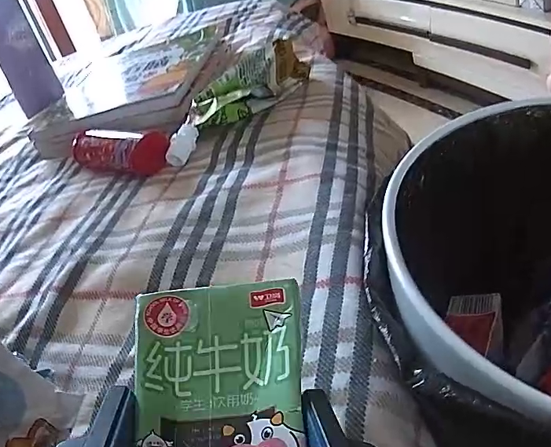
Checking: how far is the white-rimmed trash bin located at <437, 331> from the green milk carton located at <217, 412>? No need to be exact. 0.07 m
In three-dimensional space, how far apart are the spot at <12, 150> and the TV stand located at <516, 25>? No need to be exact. 1.10 m
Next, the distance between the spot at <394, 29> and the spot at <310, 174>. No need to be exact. 1.36 m
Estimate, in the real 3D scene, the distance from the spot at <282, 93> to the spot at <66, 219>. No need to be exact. 0.19 m
